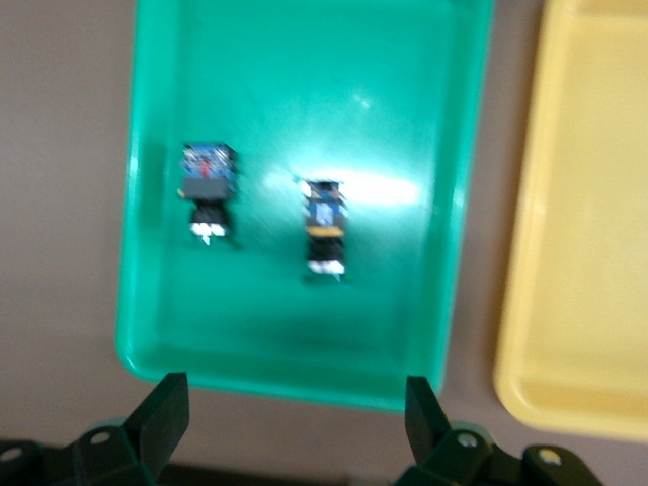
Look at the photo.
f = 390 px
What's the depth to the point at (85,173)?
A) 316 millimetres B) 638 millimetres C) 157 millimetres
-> A
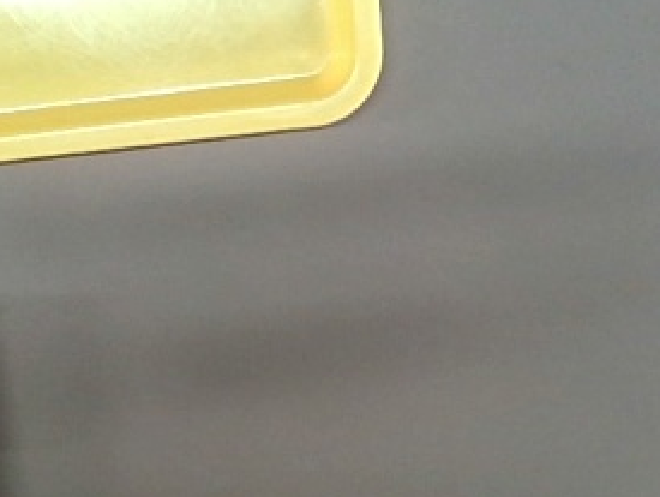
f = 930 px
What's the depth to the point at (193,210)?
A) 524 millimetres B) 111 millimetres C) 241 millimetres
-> A
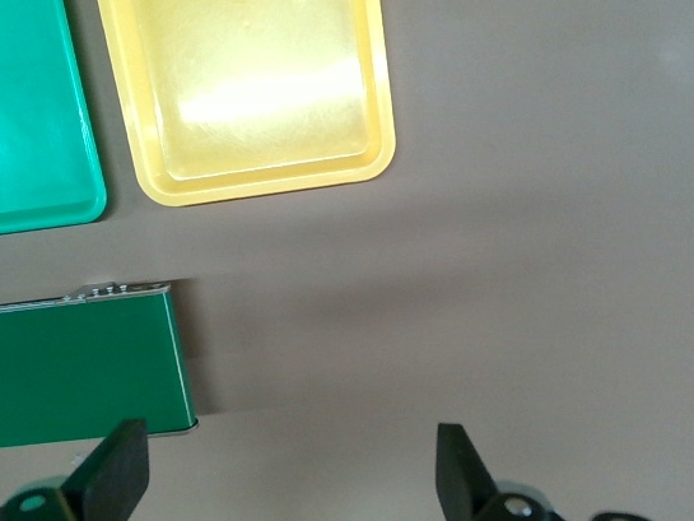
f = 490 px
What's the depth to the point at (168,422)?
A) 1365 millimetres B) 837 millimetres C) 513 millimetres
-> C
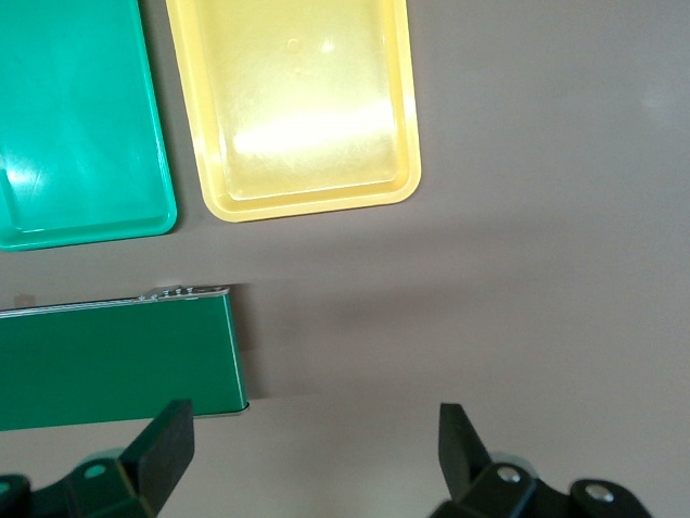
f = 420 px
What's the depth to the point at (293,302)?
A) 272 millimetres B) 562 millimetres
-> B
